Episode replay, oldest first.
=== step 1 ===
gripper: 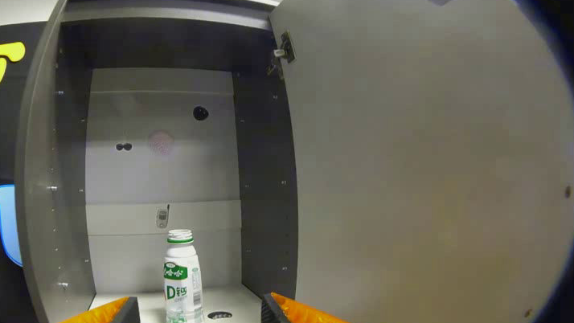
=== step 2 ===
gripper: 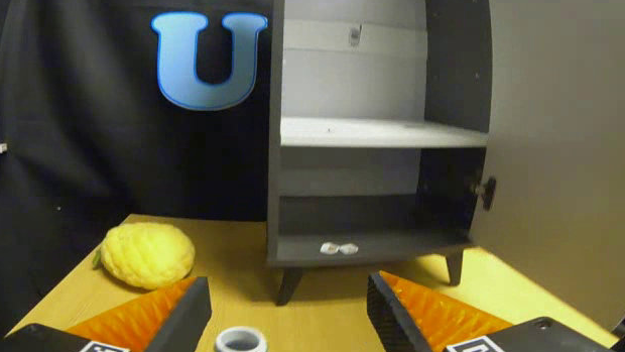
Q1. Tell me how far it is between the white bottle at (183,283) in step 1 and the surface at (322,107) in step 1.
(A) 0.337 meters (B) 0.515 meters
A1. (A) 0.337 meters

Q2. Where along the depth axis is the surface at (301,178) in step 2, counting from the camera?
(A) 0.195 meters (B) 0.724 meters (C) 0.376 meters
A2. (B) 0.724 meters

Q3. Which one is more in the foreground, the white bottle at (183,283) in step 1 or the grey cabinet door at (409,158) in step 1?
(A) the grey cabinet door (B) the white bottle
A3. (A) the grey cabinet door

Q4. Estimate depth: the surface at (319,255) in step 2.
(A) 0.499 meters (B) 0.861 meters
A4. (A) 0.499 meters

